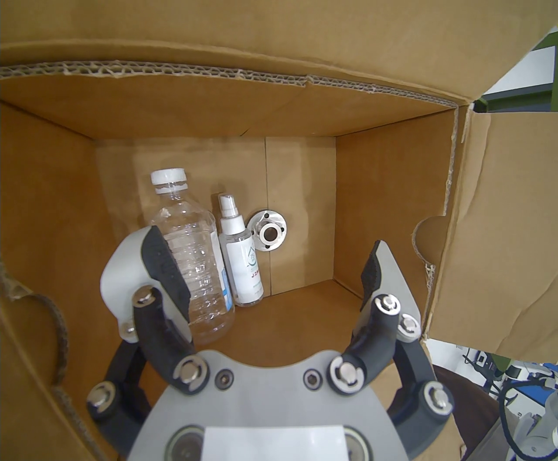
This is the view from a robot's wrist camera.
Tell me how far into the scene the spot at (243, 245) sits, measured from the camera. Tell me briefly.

Roughly 18.6 centimeters.

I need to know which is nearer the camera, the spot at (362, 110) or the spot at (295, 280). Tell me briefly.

Going with the spot at (362, 110).

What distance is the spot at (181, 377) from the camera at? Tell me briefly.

Depth: 5.5 centimeters.

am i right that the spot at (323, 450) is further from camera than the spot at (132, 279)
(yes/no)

No.

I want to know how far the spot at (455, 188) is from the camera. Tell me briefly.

Roughly 15.1 centimeters.

